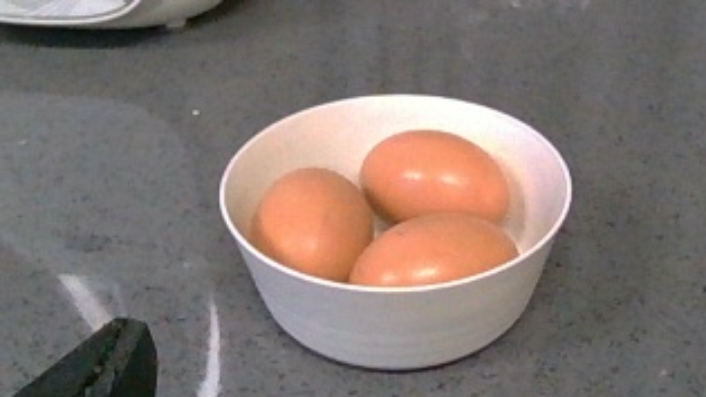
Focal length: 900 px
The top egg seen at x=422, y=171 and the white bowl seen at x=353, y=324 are 8 cm apart.
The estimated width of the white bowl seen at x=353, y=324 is 11 cm.
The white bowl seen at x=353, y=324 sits 27 cm from the camera.
